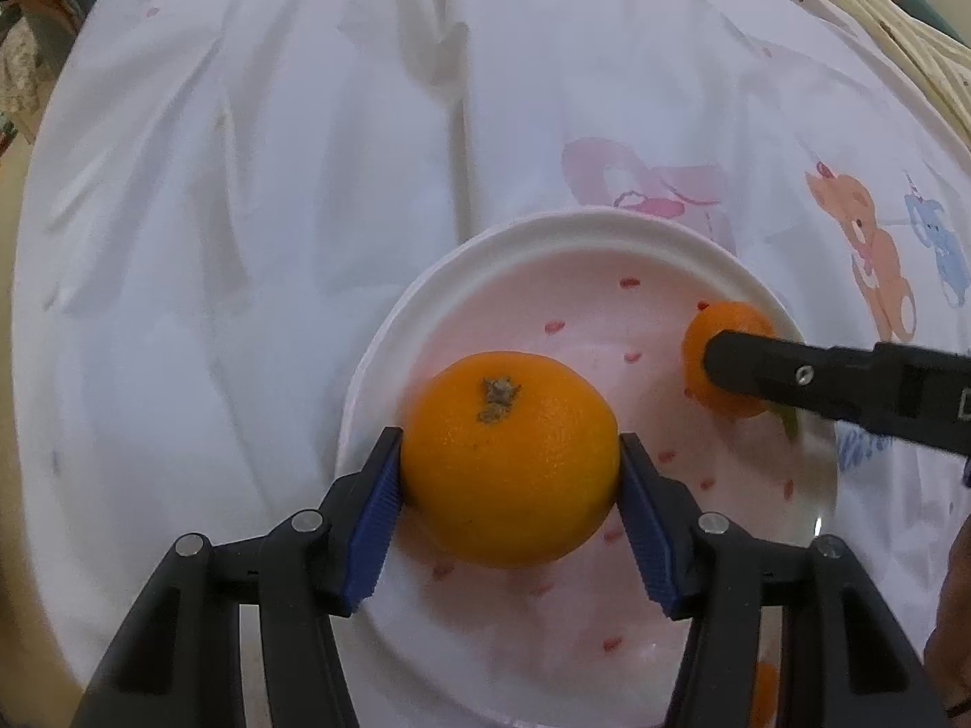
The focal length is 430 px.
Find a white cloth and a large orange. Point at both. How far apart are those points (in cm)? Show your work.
White cloth: at (305, 90), depth ≈ 17.2 cm
Large orange: at (508, 457), depth ≈ 9.0 cm
Offset across the image ≈ 18.2 cm
Depth offset = 17.2 - 9.0 = 8.2 cm
Total distance = √(offset across the image² + depth offset²) = √(18.2² + 8.2²) = 20.0 cm
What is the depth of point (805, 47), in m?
0.29
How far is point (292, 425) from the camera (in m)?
0.12
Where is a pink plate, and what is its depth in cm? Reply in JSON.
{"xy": [566, 647], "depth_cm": 12.2}
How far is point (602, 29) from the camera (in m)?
0.23
